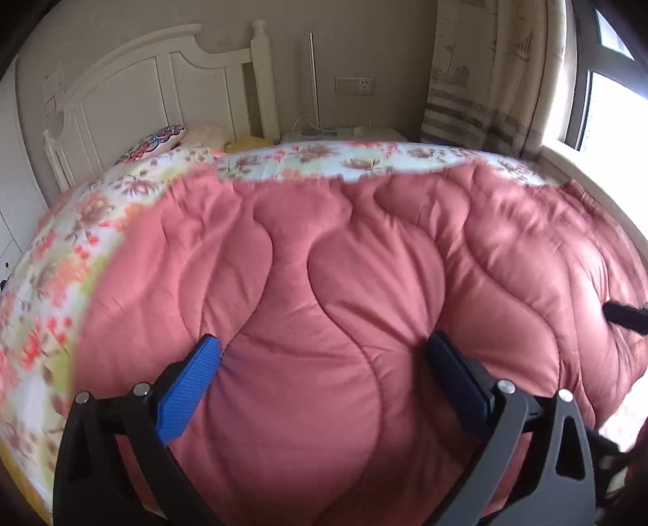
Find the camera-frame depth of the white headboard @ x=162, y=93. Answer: The camera is 75.3 cm from the white headboard @ x=162, y=93.
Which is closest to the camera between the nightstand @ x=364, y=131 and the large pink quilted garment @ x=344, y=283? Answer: That would be the large pink quilted garment.
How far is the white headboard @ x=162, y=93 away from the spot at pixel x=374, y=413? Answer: That's roughly 131.8 cm.
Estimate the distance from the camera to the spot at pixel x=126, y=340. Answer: That's 10.0 cm.
